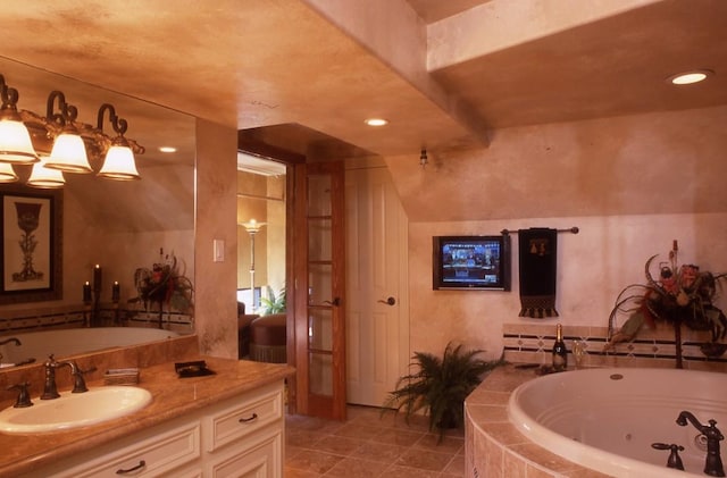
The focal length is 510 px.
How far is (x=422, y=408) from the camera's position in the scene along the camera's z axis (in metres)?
4.00

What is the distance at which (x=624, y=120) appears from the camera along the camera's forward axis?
3.07 m

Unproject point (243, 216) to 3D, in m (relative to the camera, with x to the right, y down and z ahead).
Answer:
(-1.76, -0.33, 7.52)

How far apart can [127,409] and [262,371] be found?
63 cm

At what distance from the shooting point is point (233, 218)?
278 centimetres

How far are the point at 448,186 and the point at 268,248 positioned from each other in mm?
4884

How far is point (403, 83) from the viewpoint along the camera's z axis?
6.66 ft

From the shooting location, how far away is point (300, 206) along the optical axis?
426cm

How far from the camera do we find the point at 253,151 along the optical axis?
3.76m

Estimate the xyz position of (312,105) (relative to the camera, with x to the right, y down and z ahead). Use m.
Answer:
(-0.23, -0.61, 2.31)

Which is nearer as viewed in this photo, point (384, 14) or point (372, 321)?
point (384, 14)

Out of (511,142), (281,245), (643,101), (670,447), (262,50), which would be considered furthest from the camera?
(281,245)

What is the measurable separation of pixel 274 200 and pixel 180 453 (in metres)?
6.00

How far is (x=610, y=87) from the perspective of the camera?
2.49 m

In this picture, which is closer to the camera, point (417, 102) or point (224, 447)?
point (224, 447)

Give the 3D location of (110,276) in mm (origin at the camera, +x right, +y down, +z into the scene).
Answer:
(-1083, 161, 2191)

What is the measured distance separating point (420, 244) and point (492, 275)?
0.64 metres

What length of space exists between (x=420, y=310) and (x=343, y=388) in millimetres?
874

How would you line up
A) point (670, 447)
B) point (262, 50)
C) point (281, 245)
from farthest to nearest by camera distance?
point (281, 245) → point (670, 447) → point (262, 50)

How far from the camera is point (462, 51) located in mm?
2080

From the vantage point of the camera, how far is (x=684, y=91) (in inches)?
101

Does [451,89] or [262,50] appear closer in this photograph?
[262,50]

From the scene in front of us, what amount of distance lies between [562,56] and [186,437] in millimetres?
1988
